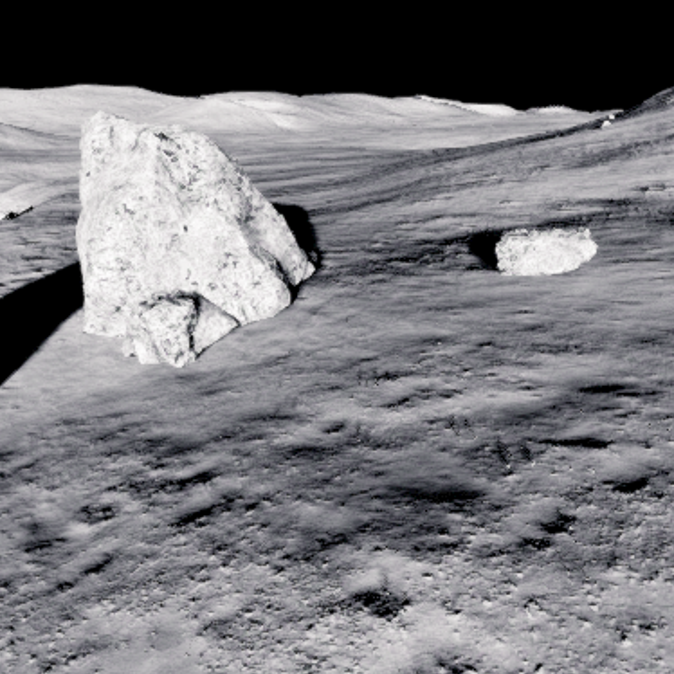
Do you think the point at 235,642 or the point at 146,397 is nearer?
the point at 235,642

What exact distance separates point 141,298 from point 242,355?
308 centimetres

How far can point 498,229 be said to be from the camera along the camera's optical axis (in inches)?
924

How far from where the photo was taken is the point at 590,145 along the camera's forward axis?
42487 millimetres

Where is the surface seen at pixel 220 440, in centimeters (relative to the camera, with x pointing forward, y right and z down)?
(1025, -208, 184)

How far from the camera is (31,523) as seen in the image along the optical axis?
9.04 metres

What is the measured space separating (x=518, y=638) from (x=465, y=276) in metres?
13.1

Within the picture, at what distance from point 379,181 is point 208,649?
151ft

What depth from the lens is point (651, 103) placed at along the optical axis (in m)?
67.3

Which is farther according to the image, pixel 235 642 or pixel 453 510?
pixel 453 510

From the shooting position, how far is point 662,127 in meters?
44.0

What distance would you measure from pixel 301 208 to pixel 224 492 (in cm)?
3477

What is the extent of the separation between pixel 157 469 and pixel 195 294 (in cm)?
621

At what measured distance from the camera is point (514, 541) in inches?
259

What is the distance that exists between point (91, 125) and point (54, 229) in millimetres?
28268

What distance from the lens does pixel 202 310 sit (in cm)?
1464

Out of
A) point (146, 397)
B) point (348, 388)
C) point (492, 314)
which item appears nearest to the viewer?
point (348, 388)

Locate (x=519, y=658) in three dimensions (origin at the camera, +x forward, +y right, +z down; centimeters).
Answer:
(523, 164, 288)

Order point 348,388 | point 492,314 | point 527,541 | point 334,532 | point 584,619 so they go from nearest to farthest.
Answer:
point 584,619, point 527,541, point 334,532, point 348,388, point 492,314

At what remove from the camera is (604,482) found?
746 centimetres

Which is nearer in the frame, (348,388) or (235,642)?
(235,642)

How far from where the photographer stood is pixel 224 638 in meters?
6.06

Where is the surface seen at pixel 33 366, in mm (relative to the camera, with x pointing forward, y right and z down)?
(16041, -8531, 823)
